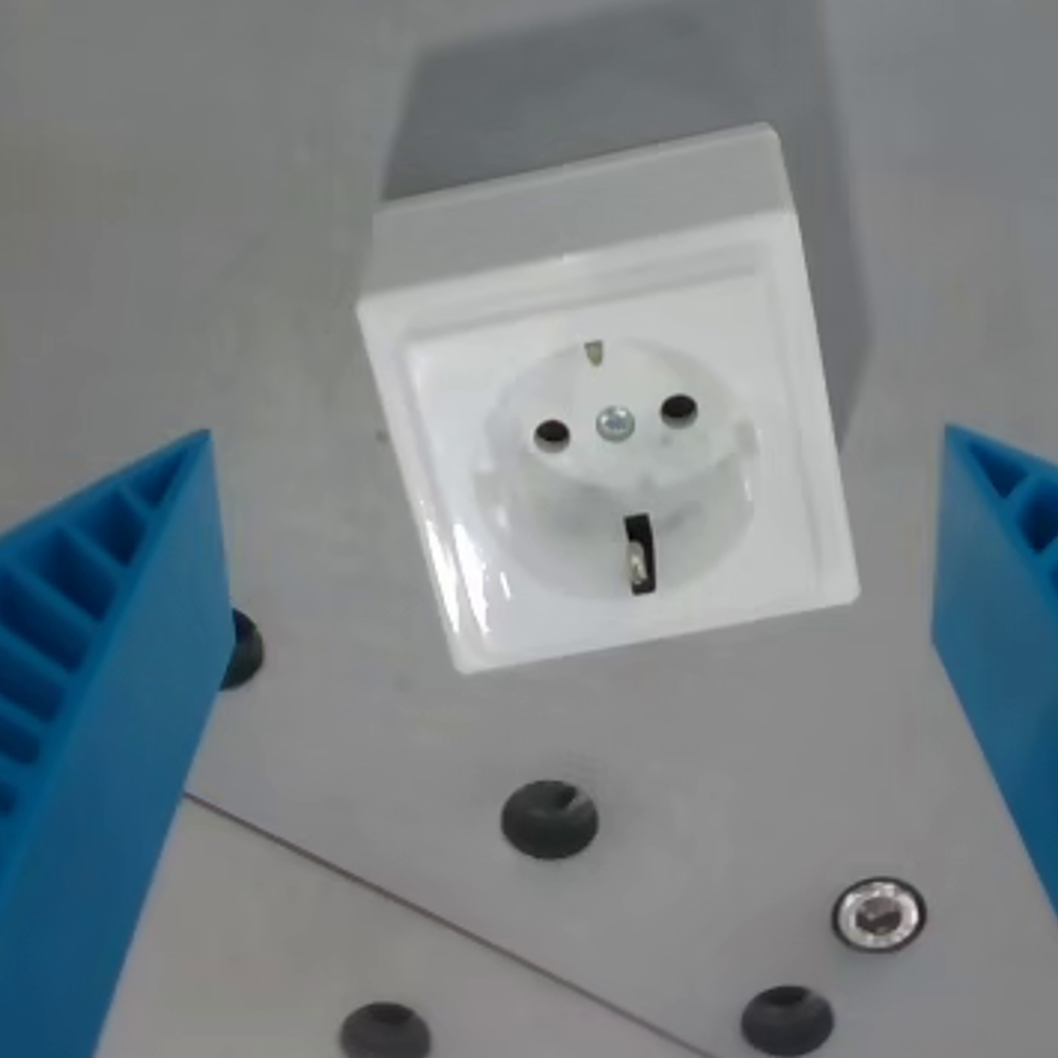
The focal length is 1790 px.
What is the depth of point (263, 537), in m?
0.31
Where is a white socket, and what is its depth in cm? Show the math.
Location: (594, 347)
Endpoints: (558, 172), (652, 640)
Size in the image = sqrt((652 - 558)**2 + (640 - 172)**2) = 477 px
Real size ~ 7.3 cm
Depth = focal length * real size / size in the image = 1790 * 7.3 / 477 = 27.4 cm
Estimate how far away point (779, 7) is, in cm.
27.3
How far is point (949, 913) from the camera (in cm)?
34.1
